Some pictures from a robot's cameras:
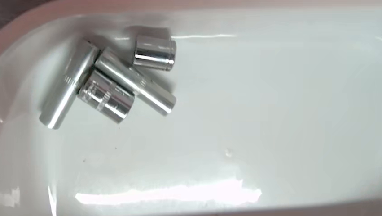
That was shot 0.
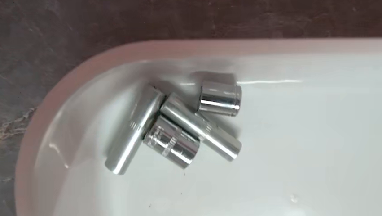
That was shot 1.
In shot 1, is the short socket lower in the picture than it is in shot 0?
yes

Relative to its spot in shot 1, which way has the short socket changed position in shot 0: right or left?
left

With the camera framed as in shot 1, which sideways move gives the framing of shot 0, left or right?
right

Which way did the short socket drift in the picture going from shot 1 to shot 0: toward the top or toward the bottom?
toward the top

